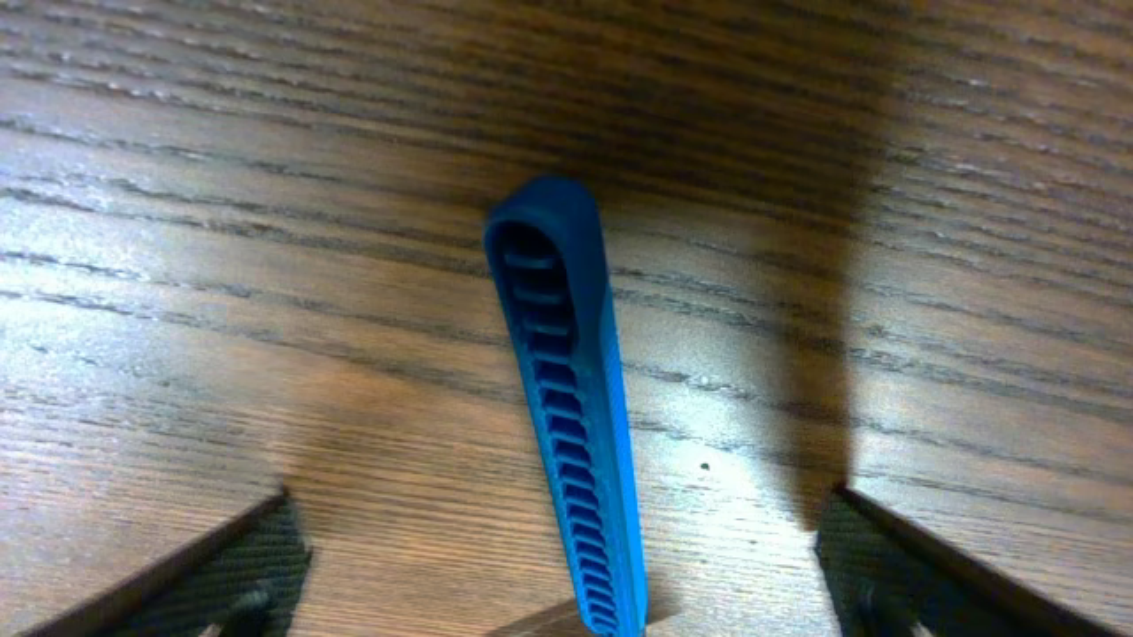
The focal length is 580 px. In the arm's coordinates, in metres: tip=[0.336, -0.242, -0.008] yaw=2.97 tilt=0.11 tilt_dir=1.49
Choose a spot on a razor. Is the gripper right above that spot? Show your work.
Razor: pixel (576, 441)
Spot straight below the gripper: (564, 522)
Offset right in the picture ≈ 0.001 m
Offset up in the picture ≈ 0.028 m
Picture right, in the arm's axes = (cos(yaw), sin(yaw)) = (cos(2.97), sin(2.97)) = (-0.985, 0.171)
Picture up, in the arm's axes = (-sin(yaw), cos(yaw)) = (-0.171, -0.985)
Move = offset right × picture right + offset up × picture up = 0.001 × (-0.985, 0.171) + 0.028 × (-0.171, -0.985) = (-0.006, -0.027) m
Target = tip + move = (0.336, -0.242) + (-0.006, -0.027) = (0.330, -0.269) m
Length of the move = √((-0.006)² + (-0.027)²) = 0.028 m
Lined up (within 0.02 m)? 0.028 ≥ 0.02, so no
